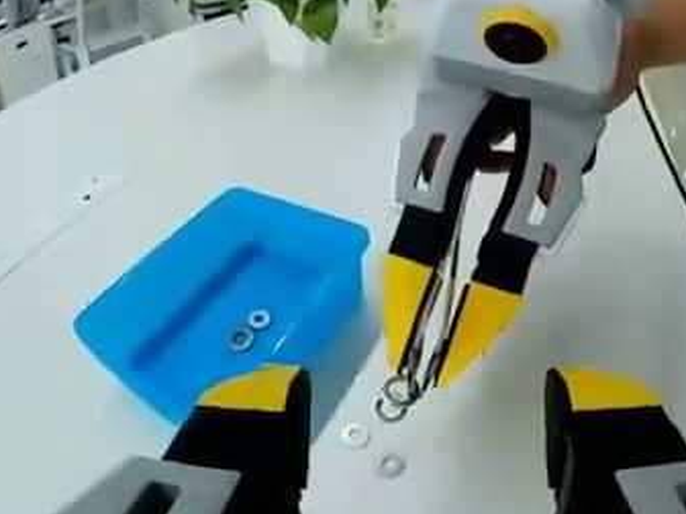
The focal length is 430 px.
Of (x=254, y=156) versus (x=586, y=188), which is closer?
(x=586, y=188)

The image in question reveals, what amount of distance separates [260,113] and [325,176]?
194 millimetres

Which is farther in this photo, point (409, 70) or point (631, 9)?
point (409, 70)

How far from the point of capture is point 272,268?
0.330m

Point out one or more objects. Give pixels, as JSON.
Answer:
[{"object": "washer", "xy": [397, 394]}]

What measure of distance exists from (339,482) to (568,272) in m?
0.227

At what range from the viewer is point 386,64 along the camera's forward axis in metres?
0.695

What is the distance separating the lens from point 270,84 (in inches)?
25.34

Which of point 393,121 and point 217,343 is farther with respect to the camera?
point 393,121

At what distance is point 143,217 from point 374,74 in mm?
451

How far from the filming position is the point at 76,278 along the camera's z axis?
328mm

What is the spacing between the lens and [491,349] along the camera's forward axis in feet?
0.857

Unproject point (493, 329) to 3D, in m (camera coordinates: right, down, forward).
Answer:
(0.057, 0.029, 0.159)

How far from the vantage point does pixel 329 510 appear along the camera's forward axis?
19.5 centimetres

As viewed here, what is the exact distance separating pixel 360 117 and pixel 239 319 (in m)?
0.336

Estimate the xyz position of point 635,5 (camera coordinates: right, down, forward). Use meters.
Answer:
(0.103, -0.088, 0.108)

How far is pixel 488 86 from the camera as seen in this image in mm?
161

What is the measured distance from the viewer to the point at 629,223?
1.104 ft
